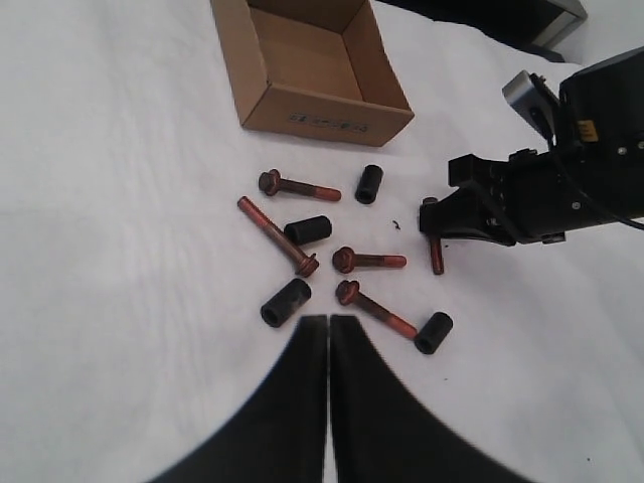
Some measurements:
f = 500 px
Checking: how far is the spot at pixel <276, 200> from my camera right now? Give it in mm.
373 mm

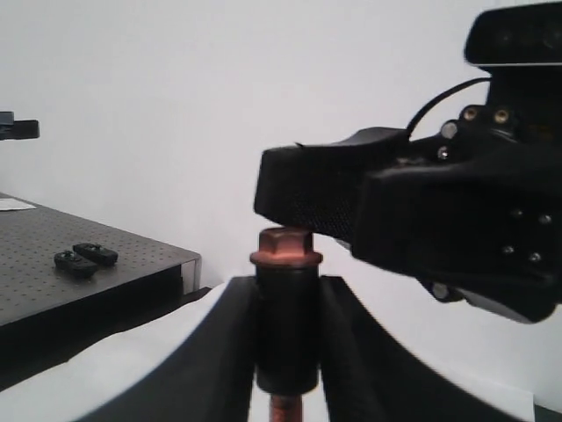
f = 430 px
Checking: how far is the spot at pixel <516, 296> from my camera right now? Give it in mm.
147 mm

